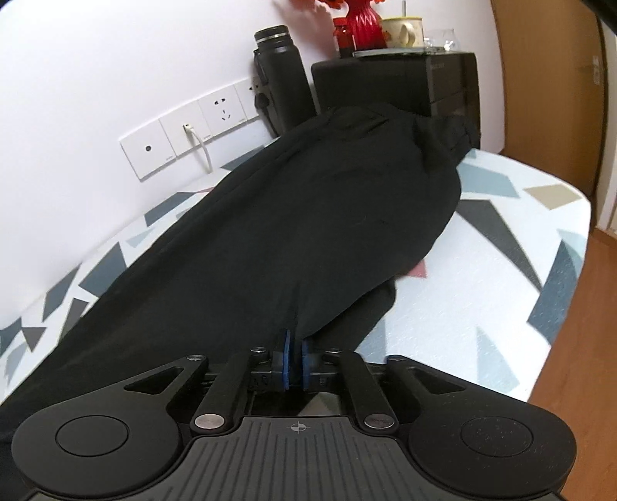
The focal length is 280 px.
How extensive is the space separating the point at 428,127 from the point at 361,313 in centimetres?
26.2

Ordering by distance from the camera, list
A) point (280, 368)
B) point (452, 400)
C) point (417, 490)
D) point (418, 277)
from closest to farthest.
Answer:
point (417, 490) → point (452, 400) → point (280, 368) → point (418, 277)

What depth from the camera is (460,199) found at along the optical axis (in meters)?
0.276

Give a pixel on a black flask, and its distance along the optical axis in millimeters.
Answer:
(283, 77), 469 millimeters

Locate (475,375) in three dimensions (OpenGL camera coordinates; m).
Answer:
(0.114, -0.068, -0.147)

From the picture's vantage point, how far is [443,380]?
7.2 centimetres

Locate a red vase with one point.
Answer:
[358,19]

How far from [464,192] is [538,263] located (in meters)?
0.129

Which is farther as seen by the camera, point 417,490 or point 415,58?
point 415,58

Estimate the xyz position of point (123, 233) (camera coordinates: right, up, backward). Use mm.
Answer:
(-319, 65, -468)

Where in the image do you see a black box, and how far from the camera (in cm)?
(405,89), 41.1 cm

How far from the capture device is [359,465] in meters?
0.044

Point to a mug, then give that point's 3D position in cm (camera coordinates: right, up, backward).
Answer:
(401, 30), at (20.5, 46.2, -38.9)

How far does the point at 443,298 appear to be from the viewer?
197 mm

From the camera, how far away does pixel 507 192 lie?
0.262 meters

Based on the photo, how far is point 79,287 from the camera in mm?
379

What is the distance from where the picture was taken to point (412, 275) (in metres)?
0.222

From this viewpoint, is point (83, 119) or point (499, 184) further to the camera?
point (83, 119)

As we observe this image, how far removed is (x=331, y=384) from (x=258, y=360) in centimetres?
2.8

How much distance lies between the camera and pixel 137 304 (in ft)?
0.703

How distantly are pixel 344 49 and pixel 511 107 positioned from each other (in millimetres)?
1764
